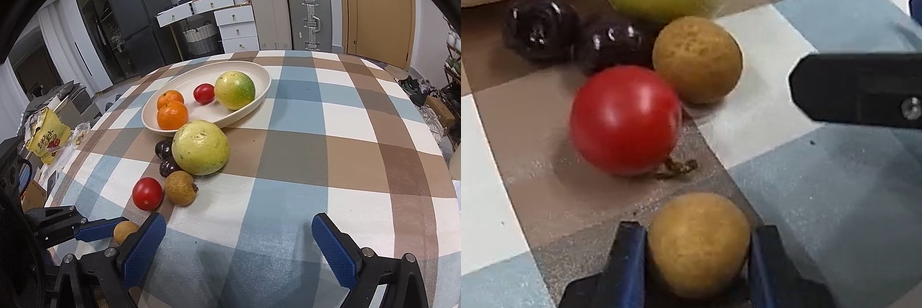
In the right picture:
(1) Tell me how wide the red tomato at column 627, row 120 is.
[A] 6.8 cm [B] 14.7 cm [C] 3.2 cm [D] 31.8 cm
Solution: [C] 3.2 cm
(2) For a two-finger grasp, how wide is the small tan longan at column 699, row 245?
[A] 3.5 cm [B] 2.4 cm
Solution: [B] 2.4 cm
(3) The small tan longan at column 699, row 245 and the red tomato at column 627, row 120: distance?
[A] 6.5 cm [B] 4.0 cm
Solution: [B] 4.0 cm
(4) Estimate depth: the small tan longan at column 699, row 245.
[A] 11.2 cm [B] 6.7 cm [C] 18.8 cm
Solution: [A] 11.2 cm
